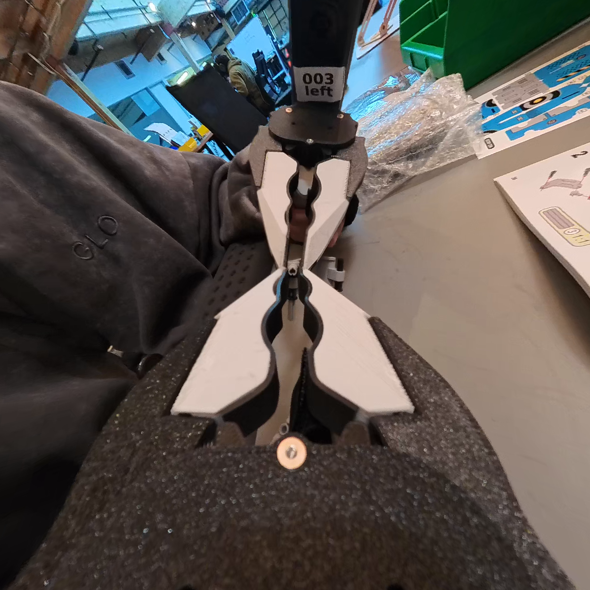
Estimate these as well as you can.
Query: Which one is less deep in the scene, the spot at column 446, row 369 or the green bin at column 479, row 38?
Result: the spot at column 446, row 369
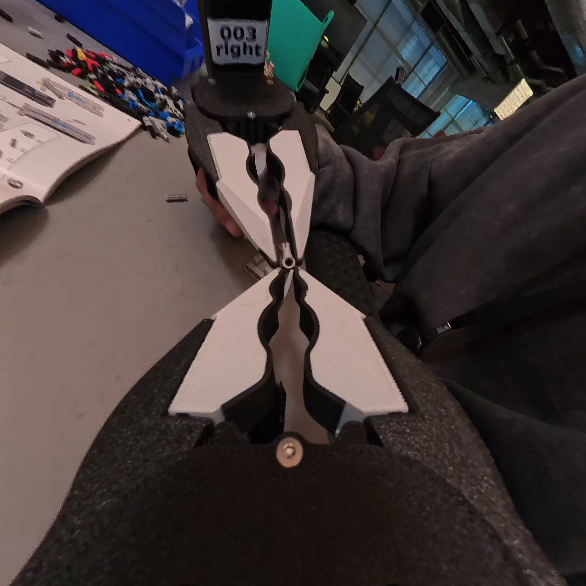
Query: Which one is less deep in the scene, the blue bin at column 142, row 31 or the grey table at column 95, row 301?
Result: the grey table
